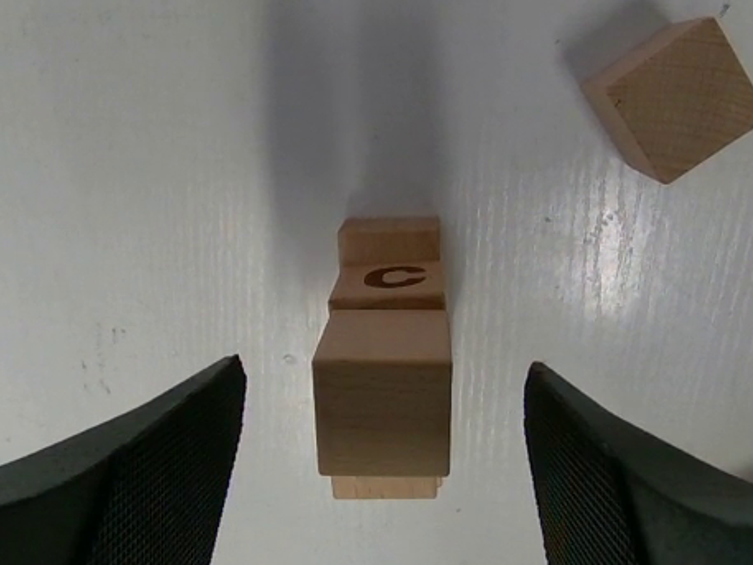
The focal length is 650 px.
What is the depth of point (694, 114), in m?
0.159
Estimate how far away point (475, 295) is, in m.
0.208
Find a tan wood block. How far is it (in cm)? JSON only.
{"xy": [369, 241], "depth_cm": 18.7}
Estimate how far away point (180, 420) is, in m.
0.110
